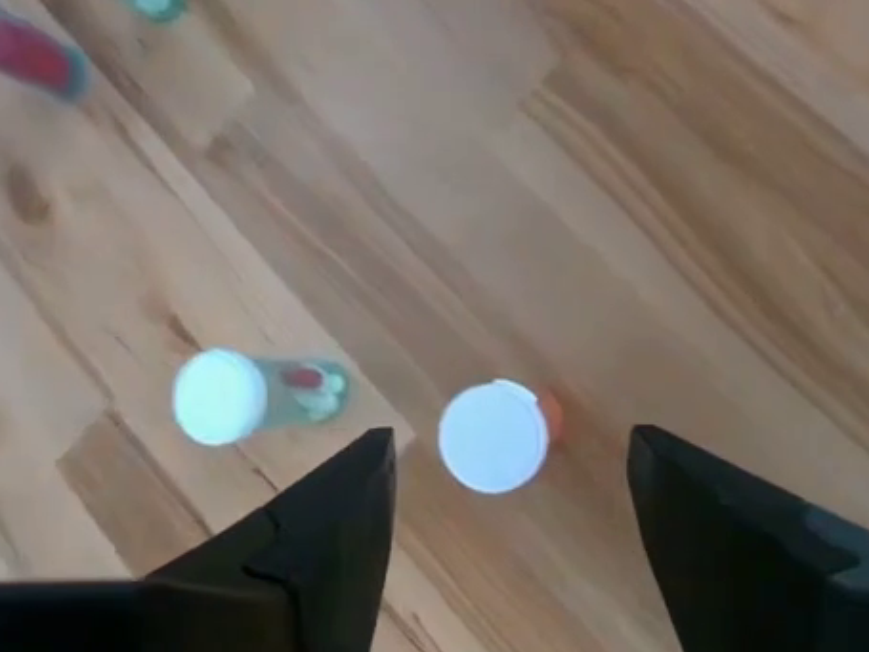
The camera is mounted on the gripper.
1. What is the lateral distance, with direction, from the gripper tips to the teal bottle @ (232, 396)? Answer in a sentence.
The lateral offset of the teal bottle @ (232, 396) from the gripper fingertips is 7.5 cm to the left.
2. How far left/right must the TCP travel to sit in line with the orange bottle @ (499, 436)? Answer in a sentence.
The TCP must translate sideways to align with the orange bottle @ (499, 436), by 0.2 cm to the left.
3. Along the approach direction, how far is the teal bottle @ (232, 396) past the fingertips? Answer in a sentence.
Only counting the approach direction, the teal bottle @ (232, 396) is forward of the fingertip plane by 5.9 cm.
